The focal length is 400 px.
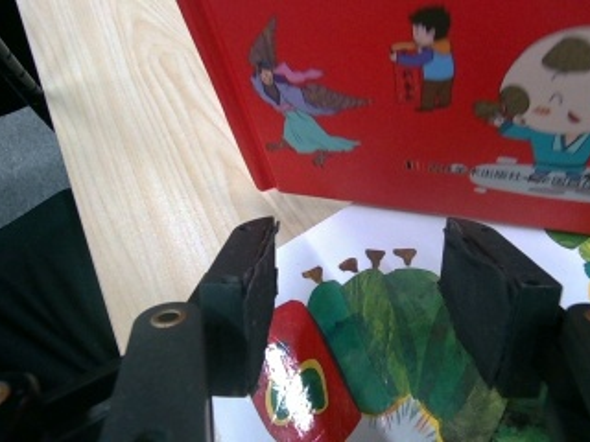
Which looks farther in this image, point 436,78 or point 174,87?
point 174,87

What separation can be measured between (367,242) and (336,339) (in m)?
0.035

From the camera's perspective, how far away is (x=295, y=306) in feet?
0.419

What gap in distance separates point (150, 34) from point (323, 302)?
0.715ft

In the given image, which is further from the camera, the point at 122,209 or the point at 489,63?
the point at 122,209

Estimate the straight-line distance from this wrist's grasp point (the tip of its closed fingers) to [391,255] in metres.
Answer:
0.025

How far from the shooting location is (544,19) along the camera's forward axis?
0.075m

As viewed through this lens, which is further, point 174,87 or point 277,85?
point 174,87

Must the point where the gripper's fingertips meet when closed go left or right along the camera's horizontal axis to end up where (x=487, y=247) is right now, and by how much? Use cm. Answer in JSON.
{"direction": "right", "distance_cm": 2.3}

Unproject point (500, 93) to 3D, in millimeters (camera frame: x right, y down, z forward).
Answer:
(48, -30, 90)

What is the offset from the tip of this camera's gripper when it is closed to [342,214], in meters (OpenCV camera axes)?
(0.000, -0.009, 0.035)

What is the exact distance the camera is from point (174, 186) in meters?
0.182

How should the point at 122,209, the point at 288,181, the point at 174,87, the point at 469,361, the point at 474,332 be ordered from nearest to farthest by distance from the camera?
the point at 474,332 < the point at 469,361 < the point at 288,181 < the point at 122,209 < the point at 174,87

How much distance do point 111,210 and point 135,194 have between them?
12 mm

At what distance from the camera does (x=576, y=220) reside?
0.359ft

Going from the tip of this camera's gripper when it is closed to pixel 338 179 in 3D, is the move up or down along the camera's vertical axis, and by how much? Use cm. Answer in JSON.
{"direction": "up", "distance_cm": 2.0}

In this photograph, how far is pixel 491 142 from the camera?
10.1 centimetres

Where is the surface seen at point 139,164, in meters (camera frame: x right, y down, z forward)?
(-0.073, -0.027, 0.194)

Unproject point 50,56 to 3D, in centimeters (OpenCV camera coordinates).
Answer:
(-15.6, -10.6, 26.8)

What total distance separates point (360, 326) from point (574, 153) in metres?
0.074

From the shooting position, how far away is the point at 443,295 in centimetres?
11.5

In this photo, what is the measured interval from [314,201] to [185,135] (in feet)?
0.260

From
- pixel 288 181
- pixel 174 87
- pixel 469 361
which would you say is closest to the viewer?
pixel 469 361

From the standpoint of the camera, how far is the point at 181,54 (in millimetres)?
237

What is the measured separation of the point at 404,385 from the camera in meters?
0.109

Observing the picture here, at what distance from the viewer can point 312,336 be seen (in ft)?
0.398

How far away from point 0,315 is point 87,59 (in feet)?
0.516
